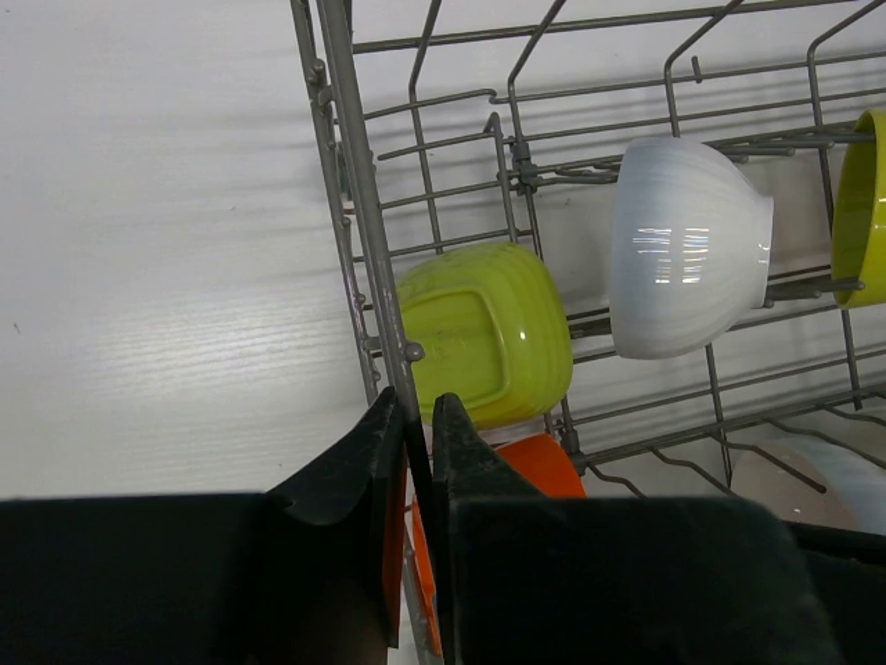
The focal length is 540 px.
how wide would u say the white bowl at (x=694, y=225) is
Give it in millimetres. Looks like 71 millimetres.
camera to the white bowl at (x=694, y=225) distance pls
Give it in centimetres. Roughly 23.7 centimetres from the viewpoint.
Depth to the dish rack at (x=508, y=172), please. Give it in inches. About 13.8 inches.
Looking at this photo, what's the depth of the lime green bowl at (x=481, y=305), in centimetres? It's about 25.8 centimetres away.
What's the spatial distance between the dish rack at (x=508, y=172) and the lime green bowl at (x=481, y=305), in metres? Around 0.132 metres, point to point.
